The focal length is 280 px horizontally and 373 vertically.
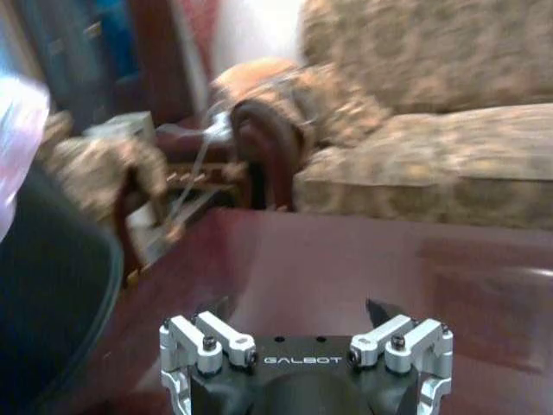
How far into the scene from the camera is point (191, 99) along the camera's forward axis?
8.103ft

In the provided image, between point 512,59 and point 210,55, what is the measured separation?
1785 mm

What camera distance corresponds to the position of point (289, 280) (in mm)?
545

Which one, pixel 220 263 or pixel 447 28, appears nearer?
pixel 220 263

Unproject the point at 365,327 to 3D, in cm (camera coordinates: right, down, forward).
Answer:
(13.1, 13.3, 42.9)

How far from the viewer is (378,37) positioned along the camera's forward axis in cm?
140.8

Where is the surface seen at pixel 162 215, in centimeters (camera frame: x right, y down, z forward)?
(-50.1, 1.5, 120.2)

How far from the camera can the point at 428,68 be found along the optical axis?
133.9cm

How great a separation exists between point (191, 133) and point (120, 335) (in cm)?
131.1

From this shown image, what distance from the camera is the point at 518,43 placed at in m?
1.166

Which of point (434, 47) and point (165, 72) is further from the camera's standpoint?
point (165, 72)

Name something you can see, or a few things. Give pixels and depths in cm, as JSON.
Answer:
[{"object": "table", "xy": [364, 260], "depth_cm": 55.0}]

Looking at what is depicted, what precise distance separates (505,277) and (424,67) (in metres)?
1.127

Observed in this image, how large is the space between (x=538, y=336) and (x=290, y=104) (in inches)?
40.02

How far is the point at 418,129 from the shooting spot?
3.975 feet

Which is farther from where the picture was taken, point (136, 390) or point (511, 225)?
point (511, 225)

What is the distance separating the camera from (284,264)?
59.0 cm

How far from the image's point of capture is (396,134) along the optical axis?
119.6 cm
